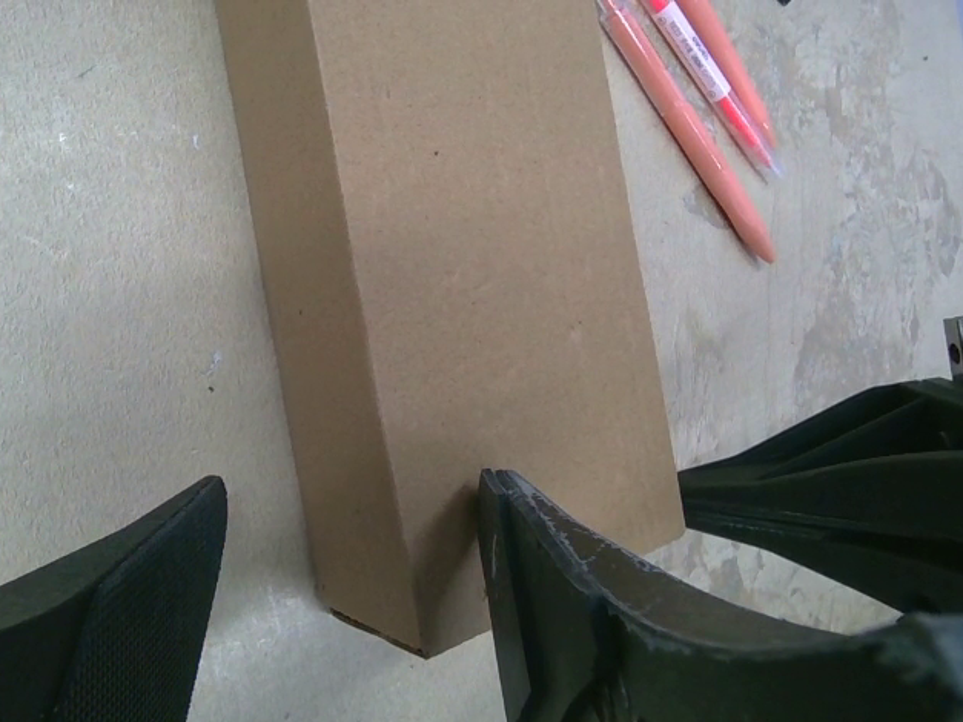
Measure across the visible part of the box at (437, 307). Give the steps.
Real size ≈ 10.1 cm
Edge pixels: (274, 336), (639, 273)
Size in the image = sqrt((639 - 274)^2 + (336 - 273)^2) = 370 px
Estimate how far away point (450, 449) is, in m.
0.147
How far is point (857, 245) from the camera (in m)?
0.363
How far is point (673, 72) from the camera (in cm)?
28.4
